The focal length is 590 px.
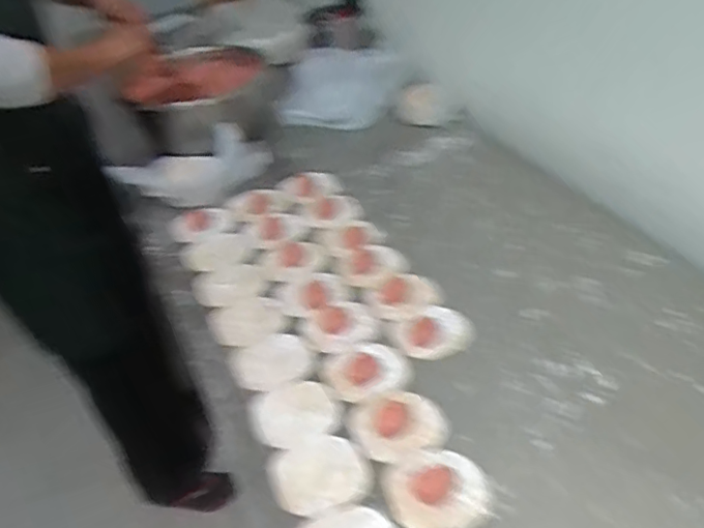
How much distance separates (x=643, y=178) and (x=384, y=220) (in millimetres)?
357

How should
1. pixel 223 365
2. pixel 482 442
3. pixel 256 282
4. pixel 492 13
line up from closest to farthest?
pixel 482 442 < pixel 223 365 < pixel 256 282 < pixel 492 13

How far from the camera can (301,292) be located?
0.78 metres

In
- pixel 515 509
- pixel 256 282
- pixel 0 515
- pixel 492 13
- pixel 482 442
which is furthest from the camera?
pixel 0 515

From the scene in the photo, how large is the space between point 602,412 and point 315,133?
70.8 centimetres

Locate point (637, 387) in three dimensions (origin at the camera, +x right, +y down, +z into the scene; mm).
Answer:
(297, 129, 618)

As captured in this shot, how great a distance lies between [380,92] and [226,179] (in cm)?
33.4

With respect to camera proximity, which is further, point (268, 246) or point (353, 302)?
point (268, 246)

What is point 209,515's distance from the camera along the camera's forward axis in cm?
150.4

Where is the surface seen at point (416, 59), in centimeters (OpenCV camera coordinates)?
(12.0, -37.9, 110.2)

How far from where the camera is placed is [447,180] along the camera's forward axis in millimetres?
922

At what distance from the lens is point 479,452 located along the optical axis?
577 mm

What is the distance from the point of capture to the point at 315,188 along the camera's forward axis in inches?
37.80

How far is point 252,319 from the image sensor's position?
0.76 metres

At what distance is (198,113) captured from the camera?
3.426ft

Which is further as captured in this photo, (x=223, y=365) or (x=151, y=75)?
(x=151, y=75)

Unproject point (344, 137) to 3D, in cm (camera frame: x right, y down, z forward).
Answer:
(-1.4, -23.6, 110.7)

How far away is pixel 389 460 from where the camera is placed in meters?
0.58

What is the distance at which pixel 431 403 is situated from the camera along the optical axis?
24.82 inches

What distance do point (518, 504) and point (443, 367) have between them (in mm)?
170

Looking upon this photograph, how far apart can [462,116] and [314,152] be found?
26.9cm

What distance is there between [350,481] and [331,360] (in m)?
0.15

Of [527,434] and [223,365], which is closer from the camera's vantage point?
[527,434]
